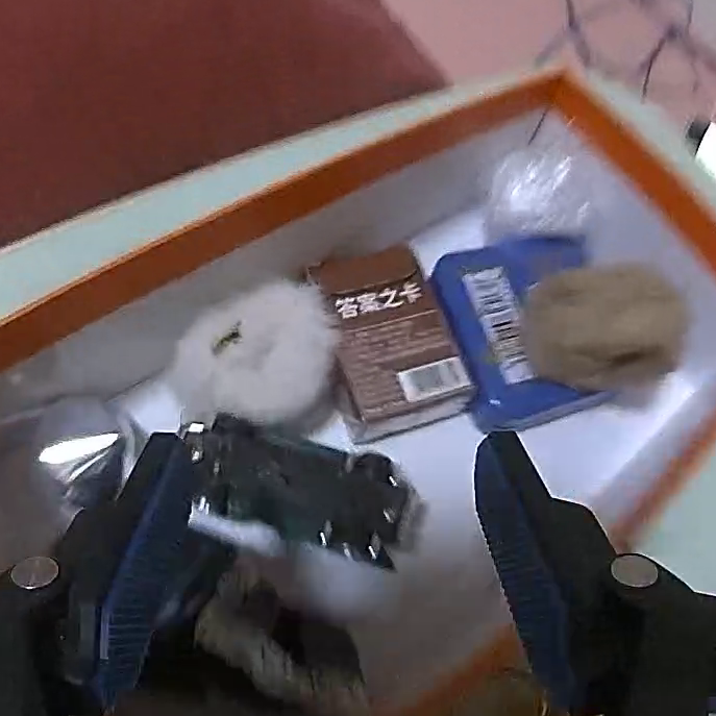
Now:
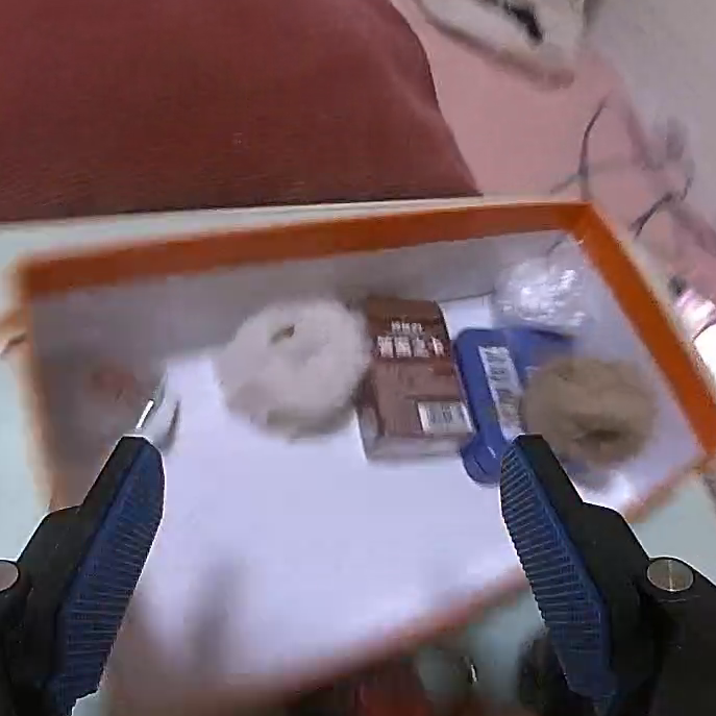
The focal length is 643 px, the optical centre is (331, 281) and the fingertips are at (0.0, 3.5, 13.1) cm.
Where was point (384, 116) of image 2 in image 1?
[309, 38]
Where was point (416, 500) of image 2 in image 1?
[420, 483]
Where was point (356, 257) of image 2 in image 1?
[295, 225]
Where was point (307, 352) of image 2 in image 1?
[262, 349]
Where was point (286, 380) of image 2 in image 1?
[246, 388]
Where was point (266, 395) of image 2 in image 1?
[228, 409]
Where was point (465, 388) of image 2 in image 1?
[453, 334]
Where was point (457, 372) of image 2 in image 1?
[440, 317]
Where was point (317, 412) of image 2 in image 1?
[288, 412]
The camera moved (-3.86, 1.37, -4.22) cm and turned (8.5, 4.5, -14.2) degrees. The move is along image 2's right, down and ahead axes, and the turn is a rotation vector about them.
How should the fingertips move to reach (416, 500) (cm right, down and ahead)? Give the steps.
Match in image 1: (420, 483)
Lens distortion: small
With the camera's turn undone = (420, 483) rotated by (-8.5, -4.5, 14.2) degrees = (306, 602)
Parallax in x = 306 - 416 = -110 px
Pixels from centre = 306 - 331 = -25 px
Depth = (focal length · move right - pixels from centre · move ahead) / parallax = (643 · (-3.86) - (-25) · (-4.22)) / (-110) = (-2481.98 - 105.5) / (-110) = -2587.48 / (-110) = 23.5 cm
Right of the camera ≈ 3.2 cm
Down from the camera ≈ 8.4 cm
Offset = (right, down, depth) - fingertips = (3.2, 8.4, 23.5) - (0.0, 3.5, 13.1) = (3.2, 4.9, 10.4) cm
Is that point where the fingertips would close? no
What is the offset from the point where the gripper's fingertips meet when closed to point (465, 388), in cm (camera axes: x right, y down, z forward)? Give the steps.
Match in image 1: (453, 334)
Lens distortion: small
With the camera's turn undone = (453, 334) rotated by (-8.5, -4.5, 14.2) degrees = (375, 453)
Parallax in x = 375 - 465 = -90 px
Pixels from centre = 375 - 331 = 44 px
Depth = (focal length · move right - pixels from centre · move ahead) / parallax = (643 · (-3.86) - 44 · (-4.22)) / (-90) = (-2481.98 - (-185.68)) / (-90) = -2296.3 / (-90) = 25.5 cm
Right of the camera = (x - centre x) · depth / focal length = (465 - 331) · 25.5 / 643 = 5.3 cm
Down from the camera = (y - centre y) · depth / focal length = (388 - 281) · 25.5 / 643 = 4.2 cm
Offset = (right, down, depth) - fingertips = (5.3, 4.2, 25.5) - (0.0, 3.5, 13.1) = (5.3, 0.7, 12.4) cm
Is that point where the fingertips would close? no
